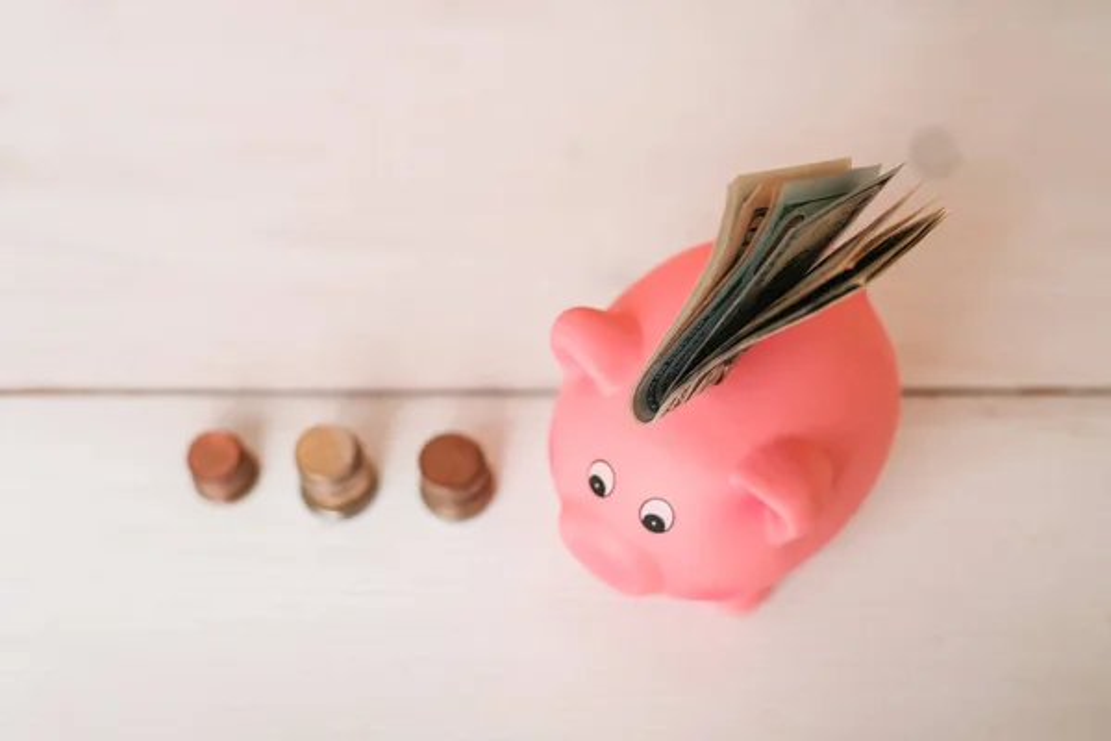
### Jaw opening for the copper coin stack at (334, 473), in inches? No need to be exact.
approx. 1 inch

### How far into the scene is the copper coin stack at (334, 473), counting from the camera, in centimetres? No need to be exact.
approx. 59 centimetres

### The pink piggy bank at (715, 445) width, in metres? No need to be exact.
approx. 0.10 metres

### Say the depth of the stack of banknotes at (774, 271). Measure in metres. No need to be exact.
approx. 0.46 metres

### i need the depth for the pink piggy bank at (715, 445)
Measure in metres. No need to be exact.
approx. 0.51 metres

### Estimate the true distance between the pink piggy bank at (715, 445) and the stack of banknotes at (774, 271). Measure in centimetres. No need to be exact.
approx. 7 centimetres

